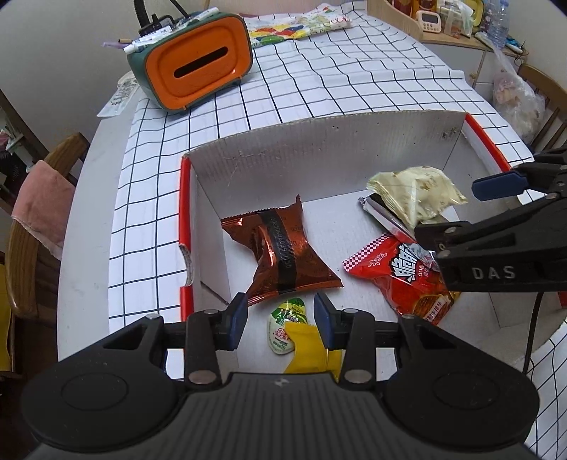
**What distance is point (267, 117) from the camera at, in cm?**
Approx. 37.3 centimeters

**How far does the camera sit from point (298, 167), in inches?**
Approx. 9.7 inches

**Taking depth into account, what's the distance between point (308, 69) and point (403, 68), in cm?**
Approx. 18.9 centimeters

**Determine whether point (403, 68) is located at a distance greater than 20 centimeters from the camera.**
Yes

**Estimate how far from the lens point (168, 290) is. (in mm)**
Approx. 264 millimeters

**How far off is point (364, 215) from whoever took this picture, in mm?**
Approx. 276 millimeters

